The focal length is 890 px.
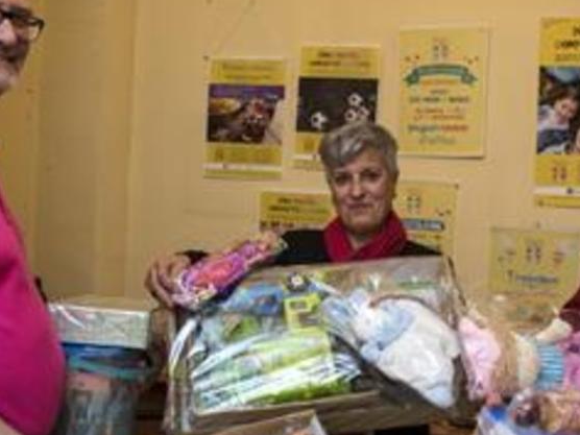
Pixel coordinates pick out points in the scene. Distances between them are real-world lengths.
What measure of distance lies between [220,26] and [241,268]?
76.1 inches

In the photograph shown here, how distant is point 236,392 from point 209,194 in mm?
1993

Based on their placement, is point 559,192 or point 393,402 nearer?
point 393,402

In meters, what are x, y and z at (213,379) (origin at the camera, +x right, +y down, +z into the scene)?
(-0.10, 0.21, 1.15)

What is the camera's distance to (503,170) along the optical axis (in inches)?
106

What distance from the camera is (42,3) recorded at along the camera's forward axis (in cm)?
308

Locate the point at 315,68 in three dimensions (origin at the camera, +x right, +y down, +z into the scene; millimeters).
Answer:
(85, -482, 2908)

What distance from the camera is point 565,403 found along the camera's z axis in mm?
970

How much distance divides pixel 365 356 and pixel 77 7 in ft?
7.42

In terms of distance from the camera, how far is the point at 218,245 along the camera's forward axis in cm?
308

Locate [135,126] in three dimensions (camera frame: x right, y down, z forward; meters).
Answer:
(-0.54, -0.32, 3.18)

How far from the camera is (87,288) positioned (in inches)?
122

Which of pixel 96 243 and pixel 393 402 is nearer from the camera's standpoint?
pixel 393 402

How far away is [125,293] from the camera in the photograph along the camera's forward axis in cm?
324

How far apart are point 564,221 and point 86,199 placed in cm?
158

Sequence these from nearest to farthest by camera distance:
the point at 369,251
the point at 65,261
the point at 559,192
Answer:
the point at 369,251 → the point at 559,192 → the point at 65,261

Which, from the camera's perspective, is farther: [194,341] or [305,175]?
[305,175]

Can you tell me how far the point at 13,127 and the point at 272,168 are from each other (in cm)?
88

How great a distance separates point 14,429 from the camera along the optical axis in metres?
1.13

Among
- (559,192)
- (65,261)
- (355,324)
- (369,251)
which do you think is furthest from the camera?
(65,261)

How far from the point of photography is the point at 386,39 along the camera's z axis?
2.83 m

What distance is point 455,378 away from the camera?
1.10 metres

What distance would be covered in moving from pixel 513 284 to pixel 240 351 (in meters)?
1.70
